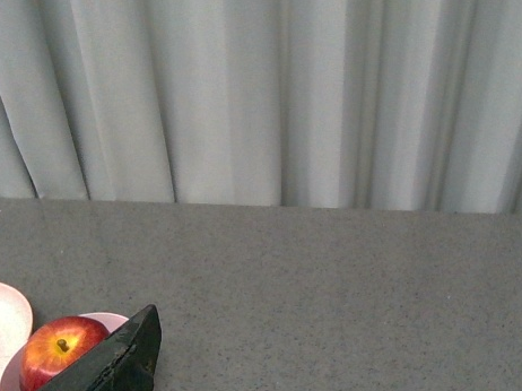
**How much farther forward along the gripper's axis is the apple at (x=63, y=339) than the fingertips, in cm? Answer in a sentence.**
The axial distance from the jaws to the apple at (x=63, y=339) is 18.8 centimeters.

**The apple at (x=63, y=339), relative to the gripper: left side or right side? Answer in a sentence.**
To grasp the apple at (x=63, y=339), the jaws have to slide left.

